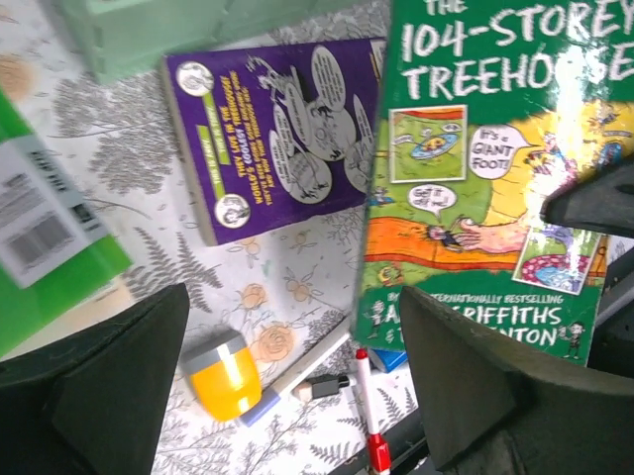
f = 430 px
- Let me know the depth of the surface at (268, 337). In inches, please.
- 12.5 inches
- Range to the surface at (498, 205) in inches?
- 9.0 inches
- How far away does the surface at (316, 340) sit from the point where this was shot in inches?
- 13.2 inches
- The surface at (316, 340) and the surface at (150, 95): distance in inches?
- 8.6 inches
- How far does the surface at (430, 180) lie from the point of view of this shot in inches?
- 8.9 inches
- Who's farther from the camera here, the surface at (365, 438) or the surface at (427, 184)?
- The surface at (365, 438)
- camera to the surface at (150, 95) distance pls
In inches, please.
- 11.5 inches
